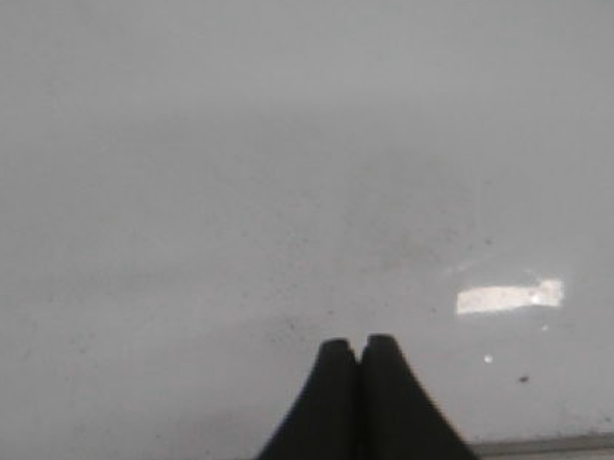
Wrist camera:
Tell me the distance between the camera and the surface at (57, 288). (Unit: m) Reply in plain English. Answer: About 0.165 m.
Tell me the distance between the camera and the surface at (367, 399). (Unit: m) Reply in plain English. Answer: About 0.093 m.
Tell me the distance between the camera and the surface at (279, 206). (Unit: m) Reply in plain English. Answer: About 0.160 m.
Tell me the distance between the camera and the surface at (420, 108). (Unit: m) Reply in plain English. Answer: About 0.155 m.
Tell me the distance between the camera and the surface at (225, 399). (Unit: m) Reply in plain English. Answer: About 0.160 m.
